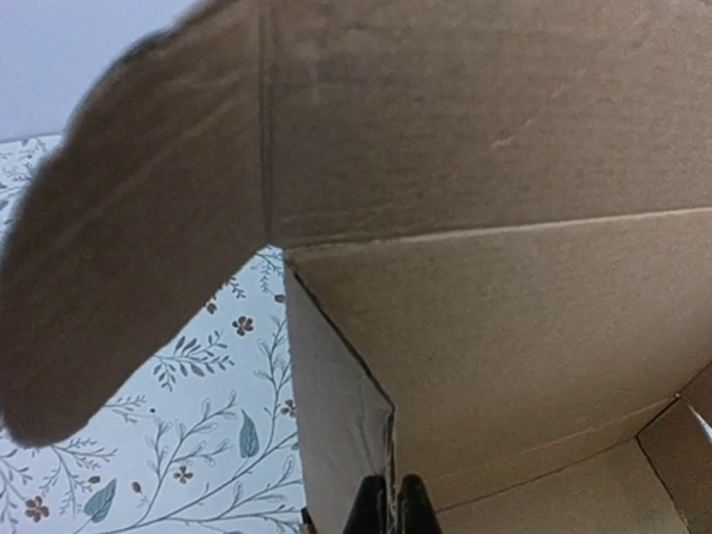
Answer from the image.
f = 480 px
Q: What's the distance to the point at (102, 502) from the camera position? Report lengths in cm. Digits only.
A: 25.9
Q: I want to know how far the point at (701, 353) is from the camera. Report lengths in cm. Digits only.
A: 22.0
Q: how far is it the point at (709, 524) to the point at (102, 502)
Report lengths in cm. Digits only.
A: 42.0
